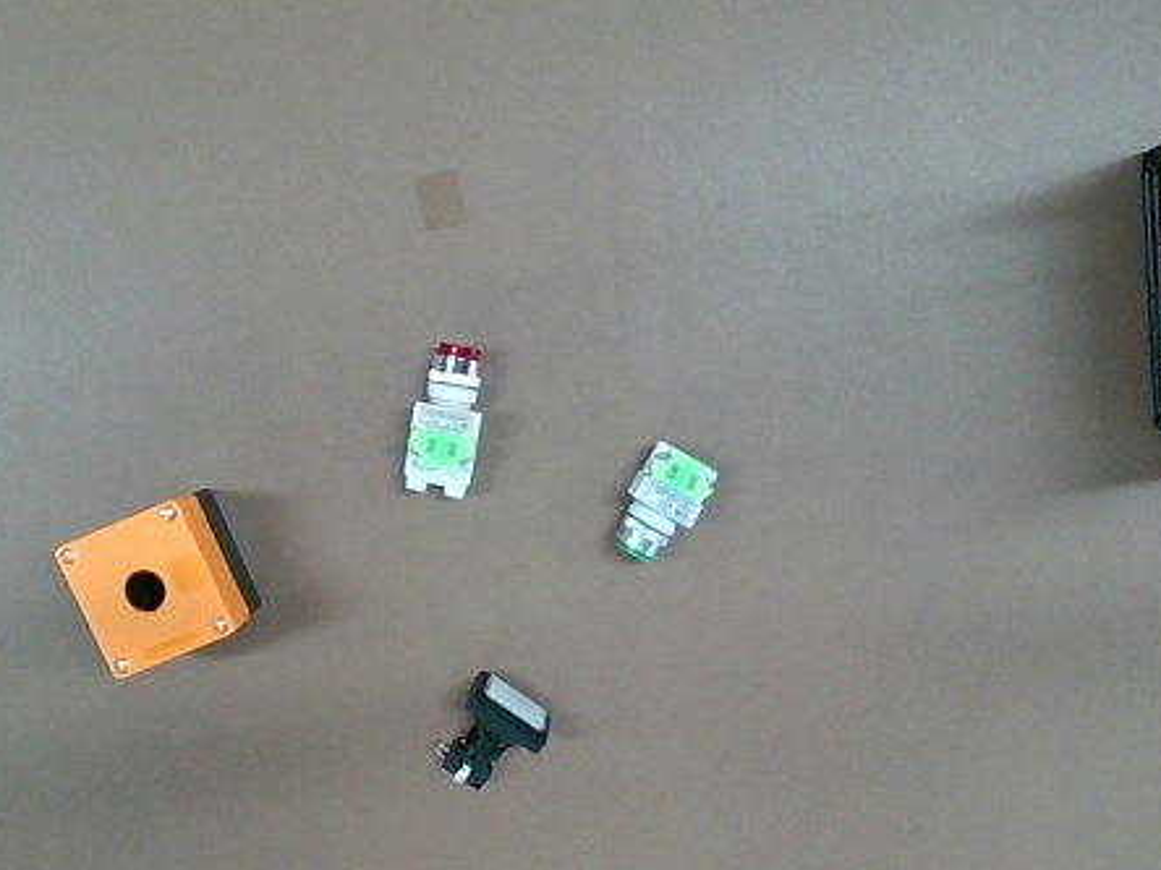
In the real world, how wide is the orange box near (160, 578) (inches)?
around 3.3 in
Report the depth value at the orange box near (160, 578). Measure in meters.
around 0.526 m
